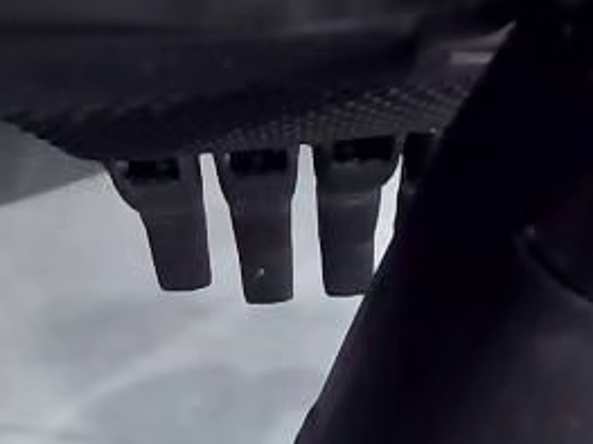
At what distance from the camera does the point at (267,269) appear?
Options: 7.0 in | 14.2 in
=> 7.0 in
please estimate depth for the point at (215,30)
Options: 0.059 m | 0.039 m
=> 0.059 m
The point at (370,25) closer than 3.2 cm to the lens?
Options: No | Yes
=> No
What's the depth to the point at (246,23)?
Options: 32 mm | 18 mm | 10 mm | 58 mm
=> 58 mm
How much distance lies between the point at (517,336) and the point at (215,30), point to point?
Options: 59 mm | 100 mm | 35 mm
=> 35 mm
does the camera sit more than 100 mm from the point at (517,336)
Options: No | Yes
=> No
